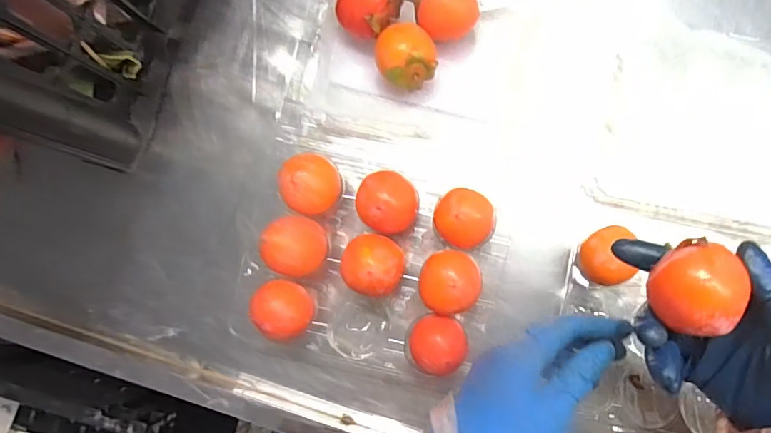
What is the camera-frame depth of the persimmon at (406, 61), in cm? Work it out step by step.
Opposite edges: (406, 22), (406, 91)
Actual span parallel to the image plane ≈ 5.3 cm
Span in the image = 91 - 22 = 69 px
Focal length ≈ 500 px
Depth = focal length * actual span / span in the image = 500 * 5.3 / 69 = 38.4 cm
